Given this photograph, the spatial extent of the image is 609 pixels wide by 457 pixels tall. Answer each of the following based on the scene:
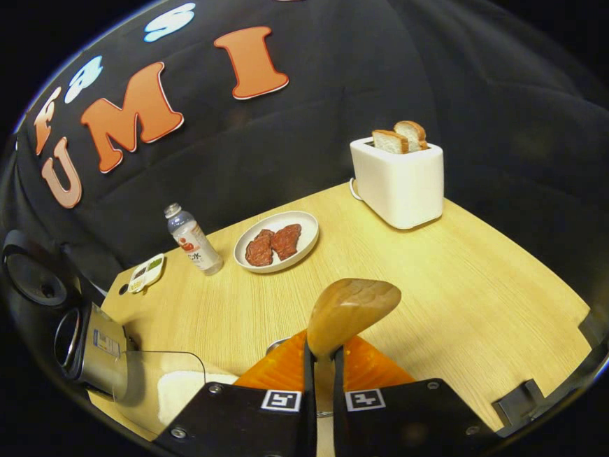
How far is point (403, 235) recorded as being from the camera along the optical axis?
1.301 feet

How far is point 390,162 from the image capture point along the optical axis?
32.1 cm

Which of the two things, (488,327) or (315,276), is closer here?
(488,327)

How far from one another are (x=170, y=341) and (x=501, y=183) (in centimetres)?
97.3

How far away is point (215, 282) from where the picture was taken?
0.47 m

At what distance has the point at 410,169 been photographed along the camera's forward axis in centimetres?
31.3

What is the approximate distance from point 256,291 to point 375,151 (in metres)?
0.36

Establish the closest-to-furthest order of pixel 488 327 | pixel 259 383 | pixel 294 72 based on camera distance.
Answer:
pixel 259 383
pixel 488 327
pixel 294 72

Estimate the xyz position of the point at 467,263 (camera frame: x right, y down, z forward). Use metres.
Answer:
(0.253, 0.062, 0.282)

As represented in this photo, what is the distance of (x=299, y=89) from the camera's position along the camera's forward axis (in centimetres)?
53.3

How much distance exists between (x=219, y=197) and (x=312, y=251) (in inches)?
16.05

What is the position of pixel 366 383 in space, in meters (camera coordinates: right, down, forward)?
(0.025, 0.076, 0.072)

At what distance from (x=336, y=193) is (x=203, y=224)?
1.524 ft

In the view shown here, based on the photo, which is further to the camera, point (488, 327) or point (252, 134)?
point (252, 134)

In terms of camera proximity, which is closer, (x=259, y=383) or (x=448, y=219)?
(x=259, y=383)

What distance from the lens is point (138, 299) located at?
1.674ft

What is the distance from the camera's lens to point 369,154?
377 millimetres

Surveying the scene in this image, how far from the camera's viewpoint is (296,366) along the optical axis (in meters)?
0.09

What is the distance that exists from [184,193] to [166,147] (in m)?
0.18

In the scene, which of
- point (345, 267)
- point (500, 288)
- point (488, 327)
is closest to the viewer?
point (488, 327)

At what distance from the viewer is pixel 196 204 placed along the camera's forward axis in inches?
26.77

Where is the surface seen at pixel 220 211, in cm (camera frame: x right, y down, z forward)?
(-28.0, -6.4, 71.4)

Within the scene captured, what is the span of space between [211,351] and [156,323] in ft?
0.69
